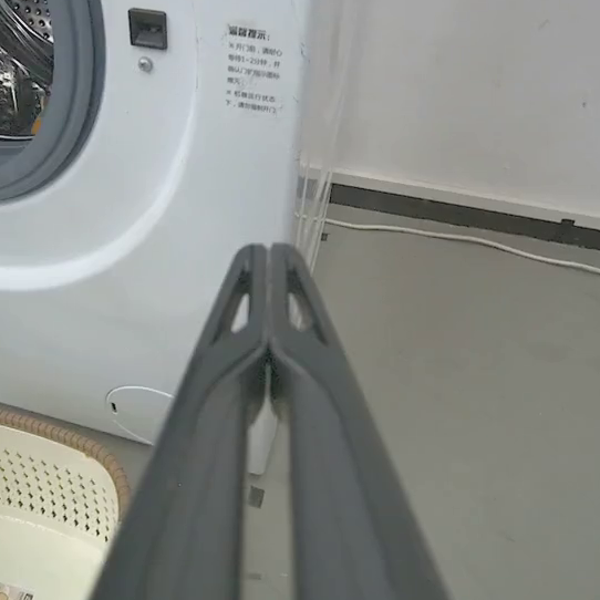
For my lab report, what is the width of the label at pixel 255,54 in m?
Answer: Approx. 0.032 m
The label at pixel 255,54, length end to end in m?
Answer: Approx. 0.045 m
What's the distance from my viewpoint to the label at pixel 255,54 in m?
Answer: Approx. 0.293 m
